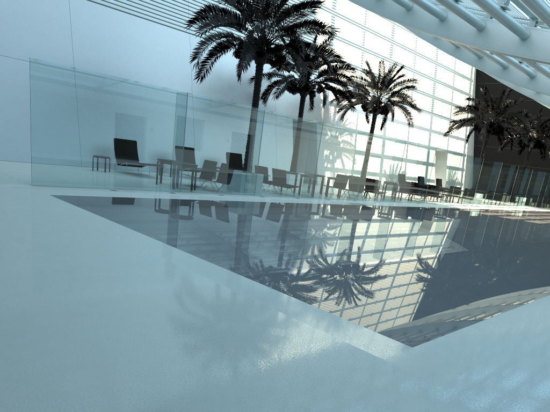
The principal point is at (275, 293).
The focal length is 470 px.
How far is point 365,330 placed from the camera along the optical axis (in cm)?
444

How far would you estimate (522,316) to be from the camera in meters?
5.64

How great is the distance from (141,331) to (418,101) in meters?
34.4

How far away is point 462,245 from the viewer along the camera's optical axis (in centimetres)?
1094

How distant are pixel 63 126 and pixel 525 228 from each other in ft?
52.6

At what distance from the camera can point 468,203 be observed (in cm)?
2666

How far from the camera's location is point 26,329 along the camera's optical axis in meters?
3.39

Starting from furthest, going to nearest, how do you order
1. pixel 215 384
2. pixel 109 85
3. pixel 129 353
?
1. pixel 109 85
2. pixel 129 353
3. pixel 215 384

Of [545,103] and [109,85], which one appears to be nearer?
[109,85]

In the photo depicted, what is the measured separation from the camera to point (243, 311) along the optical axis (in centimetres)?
437

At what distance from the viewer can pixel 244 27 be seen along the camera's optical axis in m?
14.2

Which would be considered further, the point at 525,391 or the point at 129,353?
the point at 525,391

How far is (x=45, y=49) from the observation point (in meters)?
15.8

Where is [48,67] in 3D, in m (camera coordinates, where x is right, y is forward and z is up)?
(-4.87, 10.06, 4.86)

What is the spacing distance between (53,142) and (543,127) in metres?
34.2

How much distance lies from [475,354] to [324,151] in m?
14.0

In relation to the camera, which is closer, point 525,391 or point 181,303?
point 525,391

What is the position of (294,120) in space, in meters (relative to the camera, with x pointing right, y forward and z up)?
(0.63, 15.47, 5.71)

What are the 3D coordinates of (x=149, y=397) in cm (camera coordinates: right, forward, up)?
(-73, 273, -61)

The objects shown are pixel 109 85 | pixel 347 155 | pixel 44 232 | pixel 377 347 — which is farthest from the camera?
pixel 347 155

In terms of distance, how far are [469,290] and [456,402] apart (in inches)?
151

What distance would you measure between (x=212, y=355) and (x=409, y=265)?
525cm

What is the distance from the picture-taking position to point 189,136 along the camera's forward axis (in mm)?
12945
